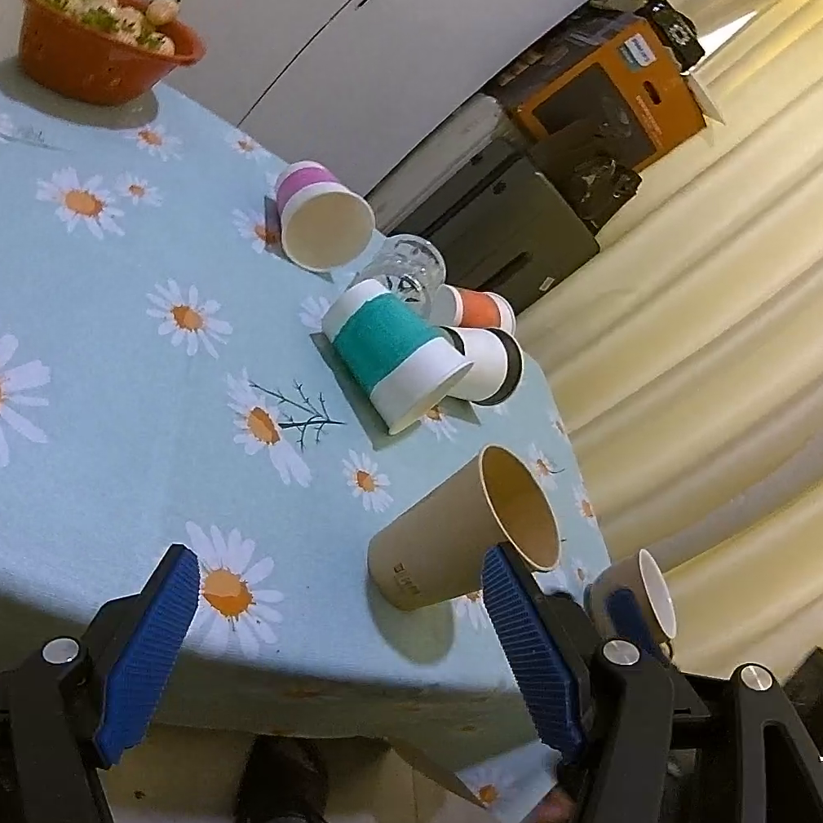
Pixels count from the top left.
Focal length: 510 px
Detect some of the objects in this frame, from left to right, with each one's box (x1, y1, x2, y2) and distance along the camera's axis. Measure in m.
purple and white cup: [275, 162, 375, 272]; 0.373 m
teal and white cup: [321, 280, 472, 435]; 0.315 m
clear glass cup: [352, 233, 446, 319]; 0.389 m
beige paper cup: [368, 445, 560, 610]; 0.236 m
orange and white cup: [429, 285, 516, 335]; 0.464 m
orange and black box: [485, 7, 705, 171]; 1.012 m

